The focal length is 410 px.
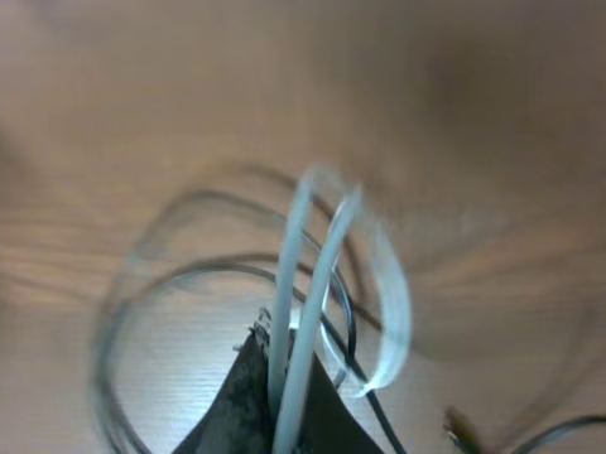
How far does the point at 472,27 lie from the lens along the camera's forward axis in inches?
10.16

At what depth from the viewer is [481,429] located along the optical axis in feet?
0.834

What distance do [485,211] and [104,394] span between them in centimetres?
28.4

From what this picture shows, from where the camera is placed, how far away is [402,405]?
260 millimetres

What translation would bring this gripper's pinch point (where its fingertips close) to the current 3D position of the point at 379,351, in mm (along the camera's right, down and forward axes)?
(55, 44, 167)

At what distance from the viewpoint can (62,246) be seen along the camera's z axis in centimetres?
28.7

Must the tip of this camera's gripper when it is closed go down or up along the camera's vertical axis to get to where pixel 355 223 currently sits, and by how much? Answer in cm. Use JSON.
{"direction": "up", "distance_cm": 3.6}

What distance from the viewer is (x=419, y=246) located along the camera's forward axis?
260mm

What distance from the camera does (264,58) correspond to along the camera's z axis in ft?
0.894

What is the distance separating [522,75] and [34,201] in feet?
1.120

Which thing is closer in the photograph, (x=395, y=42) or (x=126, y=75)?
(x=395, y=42)

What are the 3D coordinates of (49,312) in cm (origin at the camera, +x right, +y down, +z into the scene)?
(-18.8, 6.3, 28.8)

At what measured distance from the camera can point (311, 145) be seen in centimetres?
26.8

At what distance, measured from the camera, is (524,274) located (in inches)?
9.96

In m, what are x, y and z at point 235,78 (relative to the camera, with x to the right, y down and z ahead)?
(-0.046, -0.101, 0.275)

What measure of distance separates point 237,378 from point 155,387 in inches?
9.24

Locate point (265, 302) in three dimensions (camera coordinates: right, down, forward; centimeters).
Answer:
(-2.5, 5.0, 27.0)

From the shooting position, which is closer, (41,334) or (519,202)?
(519,202)

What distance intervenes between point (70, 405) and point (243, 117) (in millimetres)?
242

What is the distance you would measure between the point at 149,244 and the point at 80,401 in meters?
0.127

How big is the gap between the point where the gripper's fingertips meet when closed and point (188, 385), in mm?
207

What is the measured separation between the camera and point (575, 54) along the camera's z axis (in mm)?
251

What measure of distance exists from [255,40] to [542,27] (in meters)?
0.175

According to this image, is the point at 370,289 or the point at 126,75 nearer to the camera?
the point at 370,289

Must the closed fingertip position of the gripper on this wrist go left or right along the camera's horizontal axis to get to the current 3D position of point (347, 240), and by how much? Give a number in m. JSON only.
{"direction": "right", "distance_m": 0.036}
